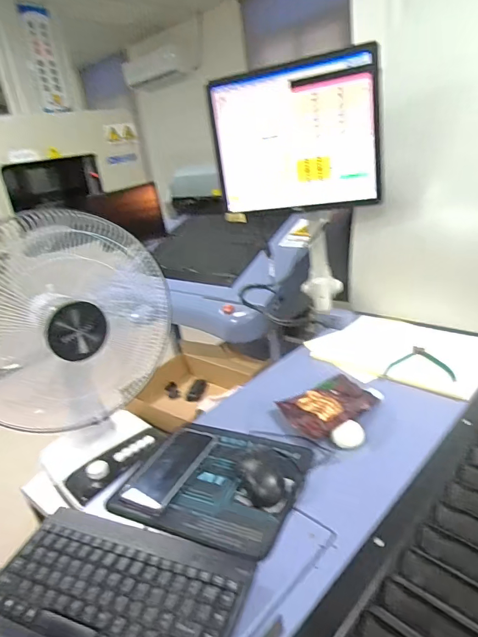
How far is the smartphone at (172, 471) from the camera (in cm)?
65.4
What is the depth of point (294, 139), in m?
0.913
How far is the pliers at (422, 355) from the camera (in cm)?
83.2
